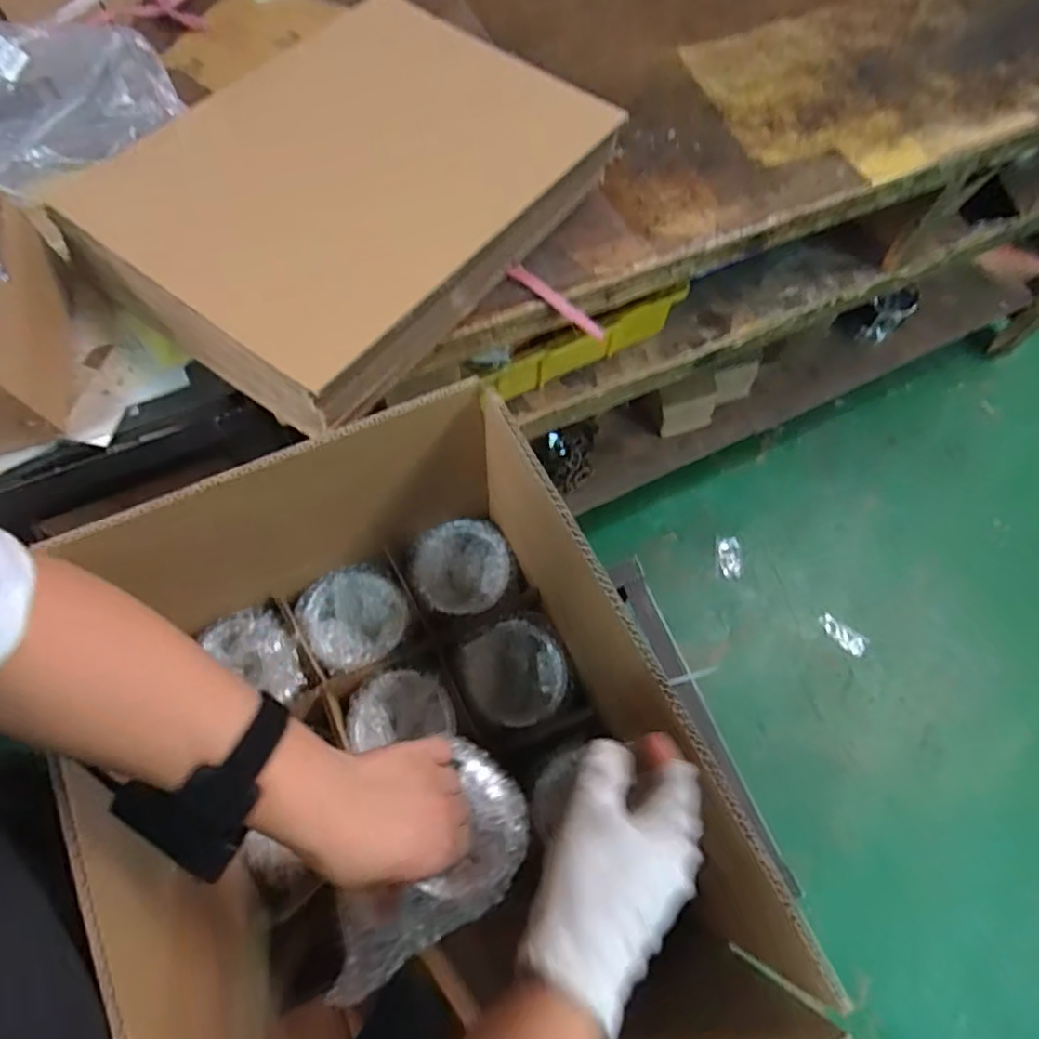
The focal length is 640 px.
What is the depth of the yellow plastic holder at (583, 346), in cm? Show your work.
Endpoints: (487, 382), (688, 291)
Physical span ≈ 27.9 cm
Span in the image = √((688 − 487)² + (382 − 291)²) = 221 px
Depth = focal length × physical span ÷ span in the image = 640 × 27.9 ÷ 221 = 80.8 cm
